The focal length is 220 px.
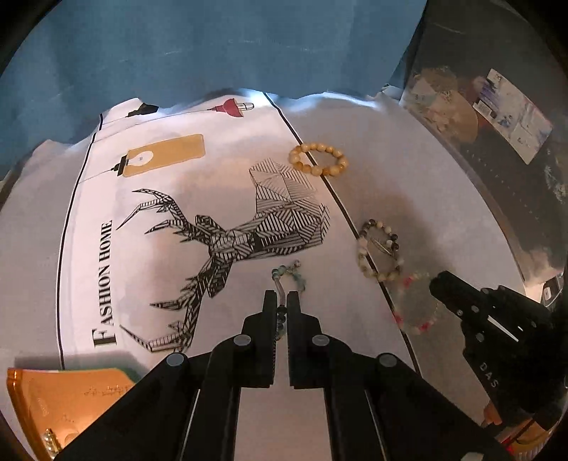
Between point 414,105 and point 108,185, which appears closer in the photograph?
point 108,185

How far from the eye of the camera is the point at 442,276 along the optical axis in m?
0.14

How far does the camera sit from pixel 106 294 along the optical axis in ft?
0.47

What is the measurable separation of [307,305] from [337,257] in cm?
5.4

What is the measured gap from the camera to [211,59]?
0.23 metres

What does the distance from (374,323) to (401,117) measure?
44.9 centimetres

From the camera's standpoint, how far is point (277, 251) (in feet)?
0.62

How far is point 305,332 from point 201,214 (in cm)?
15.9

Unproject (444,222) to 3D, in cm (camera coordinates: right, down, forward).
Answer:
(23.0, -2.7, 24.8)

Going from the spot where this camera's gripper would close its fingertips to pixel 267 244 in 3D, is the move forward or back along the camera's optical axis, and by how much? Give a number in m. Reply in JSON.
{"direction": "forward", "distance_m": 0.061}

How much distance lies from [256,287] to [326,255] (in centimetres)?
7.0

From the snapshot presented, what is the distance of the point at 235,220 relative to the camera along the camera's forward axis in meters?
0.20

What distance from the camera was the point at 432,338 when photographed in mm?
167

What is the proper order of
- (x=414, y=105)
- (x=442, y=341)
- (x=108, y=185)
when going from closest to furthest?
1. (x=442, y=341)
2. (x=108, y=185)
3. (x=414, y=105)

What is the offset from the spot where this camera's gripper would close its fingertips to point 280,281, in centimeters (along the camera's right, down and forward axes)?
(-0.2, -0.2, 4.7)

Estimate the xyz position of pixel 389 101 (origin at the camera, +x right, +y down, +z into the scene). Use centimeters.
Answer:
(26.6, -34.9, 41.5)

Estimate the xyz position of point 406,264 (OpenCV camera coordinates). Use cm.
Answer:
(13.0, 2.4, 20.4)

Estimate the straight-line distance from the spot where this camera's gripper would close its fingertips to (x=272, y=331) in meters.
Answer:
0.05

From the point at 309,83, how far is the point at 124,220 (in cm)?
33.3

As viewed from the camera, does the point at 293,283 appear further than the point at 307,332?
Yes

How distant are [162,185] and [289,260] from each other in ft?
0.52

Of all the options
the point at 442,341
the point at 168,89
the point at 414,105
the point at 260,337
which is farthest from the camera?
the point at 414,105

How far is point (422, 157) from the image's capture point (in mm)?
317

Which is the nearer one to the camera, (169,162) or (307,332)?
(307,332)

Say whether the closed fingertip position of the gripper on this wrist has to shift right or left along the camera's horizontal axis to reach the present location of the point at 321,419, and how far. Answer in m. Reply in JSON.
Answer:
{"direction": "right", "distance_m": 0.030}

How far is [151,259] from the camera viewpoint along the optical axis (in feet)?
0.55

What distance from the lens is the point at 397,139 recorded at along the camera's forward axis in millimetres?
334
